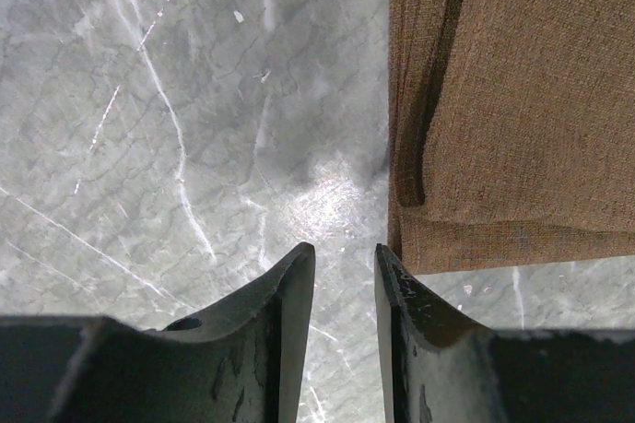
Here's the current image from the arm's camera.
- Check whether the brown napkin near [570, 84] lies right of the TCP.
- yes
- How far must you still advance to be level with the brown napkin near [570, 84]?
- 5.3 cm
